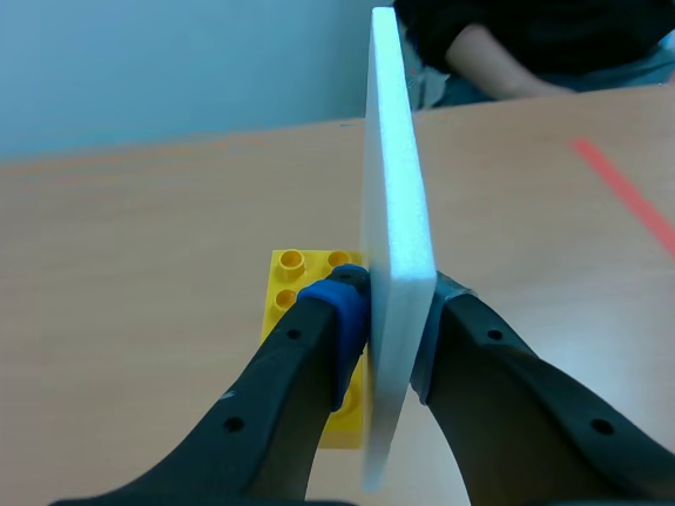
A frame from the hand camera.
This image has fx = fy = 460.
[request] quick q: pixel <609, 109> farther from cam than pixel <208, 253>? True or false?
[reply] True
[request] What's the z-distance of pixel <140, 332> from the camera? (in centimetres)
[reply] 30.1 centimeters
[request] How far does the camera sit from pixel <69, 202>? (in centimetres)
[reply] 40.8 centimeters
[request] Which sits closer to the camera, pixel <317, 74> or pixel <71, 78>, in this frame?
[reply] Pixel <71, 78>
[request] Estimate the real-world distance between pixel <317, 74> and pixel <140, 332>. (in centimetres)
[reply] 69.4 centimeters
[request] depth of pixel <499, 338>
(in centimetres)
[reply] 9.0 centimeters
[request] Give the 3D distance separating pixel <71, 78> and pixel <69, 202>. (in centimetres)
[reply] 31.5 centimeters
